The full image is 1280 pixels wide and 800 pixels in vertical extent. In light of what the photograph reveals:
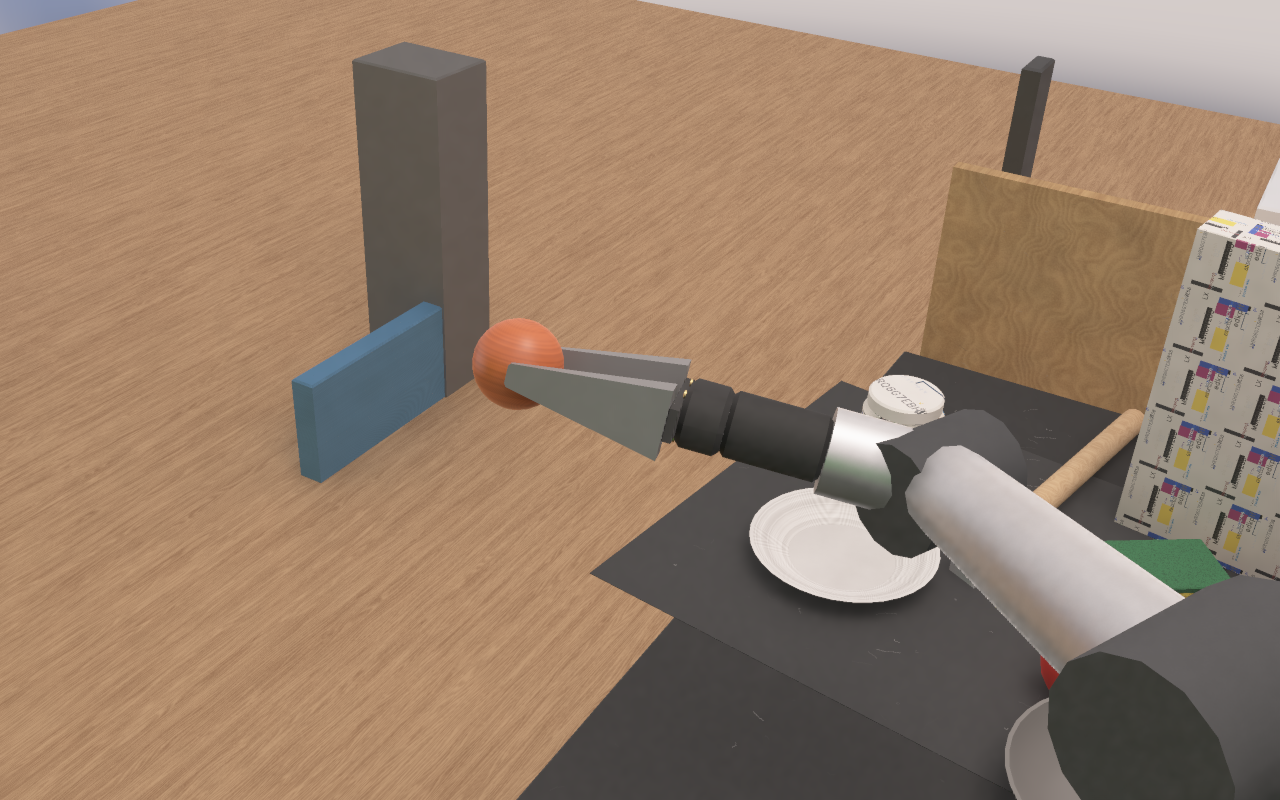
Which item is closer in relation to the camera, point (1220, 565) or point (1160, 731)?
point (1160, 731)

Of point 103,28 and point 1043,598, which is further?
point 103,28

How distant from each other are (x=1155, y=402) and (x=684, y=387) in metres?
0.52

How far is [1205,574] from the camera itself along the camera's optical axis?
1099 mm

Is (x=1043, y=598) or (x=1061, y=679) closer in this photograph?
(x=1061, y=679)

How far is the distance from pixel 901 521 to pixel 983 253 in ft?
2.62

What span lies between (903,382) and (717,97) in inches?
151.96

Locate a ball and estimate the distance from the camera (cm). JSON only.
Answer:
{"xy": [509, 350], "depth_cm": 79.1}

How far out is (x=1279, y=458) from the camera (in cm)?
108.8

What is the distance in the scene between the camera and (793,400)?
9.968 ft

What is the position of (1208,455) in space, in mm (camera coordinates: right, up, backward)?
(485, -47, -1127)

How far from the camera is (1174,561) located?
1.11 metres

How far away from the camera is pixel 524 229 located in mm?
3798

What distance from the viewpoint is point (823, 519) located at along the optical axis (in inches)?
46.50

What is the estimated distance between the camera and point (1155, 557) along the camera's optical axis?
1116mm

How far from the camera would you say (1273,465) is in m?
1.09

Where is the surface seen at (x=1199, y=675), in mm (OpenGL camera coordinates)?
(174, -86, -411)

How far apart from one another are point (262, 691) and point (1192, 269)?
5.335ft
